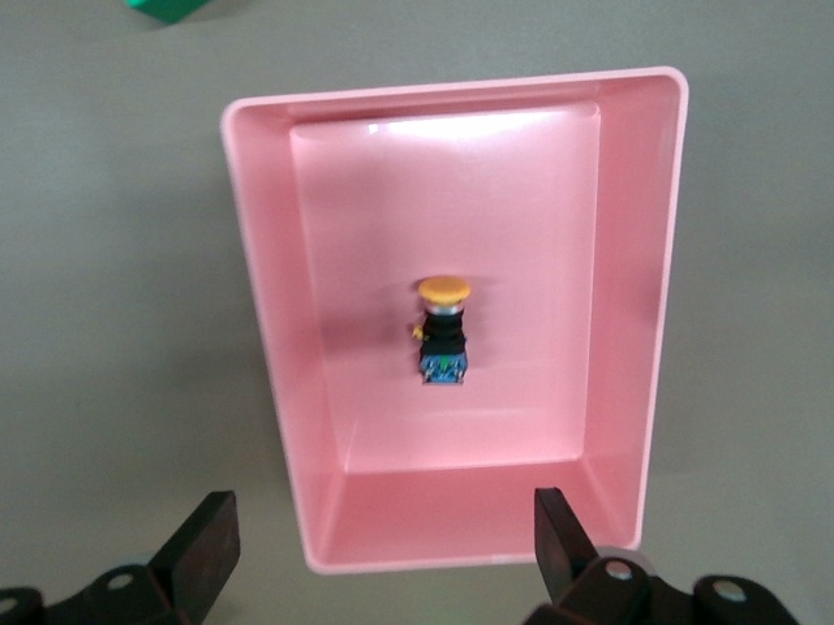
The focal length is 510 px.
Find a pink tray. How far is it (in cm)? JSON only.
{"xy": [531, 188], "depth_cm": 36.6}
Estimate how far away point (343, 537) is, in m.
0.39
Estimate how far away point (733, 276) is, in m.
0.39
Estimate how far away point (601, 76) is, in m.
0.25
